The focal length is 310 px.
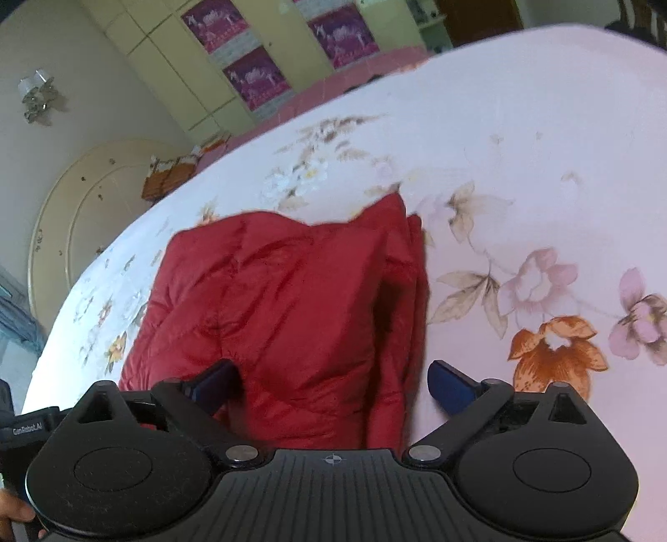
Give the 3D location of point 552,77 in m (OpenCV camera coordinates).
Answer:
(0.309, -0.297, 0.276)

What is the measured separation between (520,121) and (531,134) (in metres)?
0.03

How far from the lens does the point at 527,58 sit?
333 millimetres

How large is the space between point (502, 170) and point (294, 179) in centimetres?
26.7

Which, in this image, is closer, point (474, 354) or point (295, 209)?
point (474, 354)

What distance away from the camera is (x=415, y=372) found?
0.17m

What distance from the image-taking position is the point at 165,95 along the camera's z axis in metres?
1.87

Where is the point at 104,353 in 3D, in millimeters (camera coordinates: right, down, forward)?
(-387, 109, 414)

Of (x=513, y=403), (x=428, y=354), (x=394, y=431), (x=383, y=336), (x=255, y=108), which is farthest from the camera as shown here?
(x=255, y=108)

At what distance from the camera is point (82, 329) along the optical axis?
21.57 inches

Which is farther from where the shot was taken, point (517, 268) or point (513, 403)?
point (517, 268)

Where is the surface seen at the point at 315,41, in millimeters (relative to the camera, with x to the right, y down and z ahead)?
(-122, -1741, 1681)

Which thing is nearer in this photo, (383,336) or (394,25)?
(383,336)

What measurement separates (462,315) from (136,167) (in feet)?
6.98

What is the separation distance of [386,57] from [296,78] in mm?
787

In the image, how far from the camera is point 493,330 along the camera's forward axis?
0.547 ft

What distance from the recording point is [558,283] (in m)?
0.16

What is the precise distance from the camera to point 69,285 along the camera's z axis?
109.8 centimetres

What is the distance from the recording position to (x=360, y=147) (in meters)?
0.37

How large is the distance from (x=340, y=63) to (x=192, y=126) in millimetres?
1288

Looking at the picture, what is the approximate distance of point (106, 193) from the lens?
1378 mm

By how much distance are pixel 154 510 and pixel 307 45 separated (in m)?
2.43

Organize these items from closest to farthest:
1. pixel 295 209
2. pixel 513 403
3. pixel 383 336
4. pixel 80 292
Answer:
pixel 513 403, pixel 383 336, pixel 295 209, pixel 80 292
